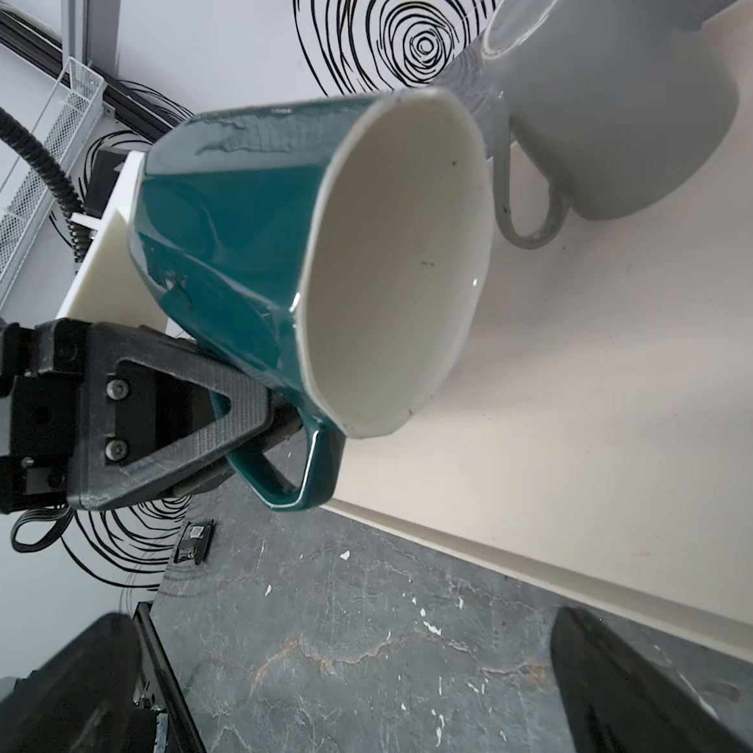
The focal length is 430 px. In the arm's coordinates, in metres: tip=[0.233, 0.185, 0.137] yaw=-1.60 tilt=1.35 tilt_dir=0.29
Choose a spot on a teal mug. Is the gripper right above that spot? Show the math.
Teal mug: pixel (312, 232)
Going straight down, the gripper lands at: (646, 694)
Offset right in the image ≈ 0.045 m, ignoring height (the point only appears left of the landing spot because of the viewpoint)
Offset up in the image ≈ 0.051 m
Image right, in the arm's axes = (cos(yaw), sin(yaw)) = (cos(-1.60), sin(-1.60)) = (-0.029, -1.000)
Image up, in the arm's axes = (-sin(yaw), cos(yaw)) = (1.000, -0.029)
Move = offset right * image right + offset up * image up = 0.045 * (-0.029, -1.000) + 0.051 * (1.000, -0.029) = (0.050, -0.046) m
New position = tip + move = (0.233, 0.185) + (0.050, -0.046) = (0.283, 0.139) m
Length of the move = sqrt(0.050^2 + (-0.046)^2) = 0.068 m
Lined up (within 0.02 m)? 0.068 >= 0.02, so no
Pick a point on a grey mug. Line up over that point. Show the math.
Grey mug: pixel (617, 100)
Going straight down, the gripper lands at: (646, 694)
Offset right in the image ≈ 0.101 m, ignoring height (the point only appears left of the landing spot because of the viewpoint)
Offset up in the image ≈ 0.186 m
Image right, in the arm's axes = (cos(yaw), sin(yaw)) = (cos(-1.60), sin(-1.60)) = (-0.029, -1.000)
Image up, in the arm's axes = (-sin(yaw), cos(yaw)) = (1.000, -0.029)
Move = offset right * image right + offset up * image up = 0.101 * (-0.029, -1.000) + 0.186 * (1.000, -0.029) = (0.183, -0.106) m
New position = tip + move = (0.233, 0.185) + (0.183, -0.106) = (0.416, 0.079) m
Length of the move = sqrt(0.183^2 + (-0.106)^2) = 0.211 m
Lined up before the move (within 0.02 m)? 0.211 >= 0.02, so no
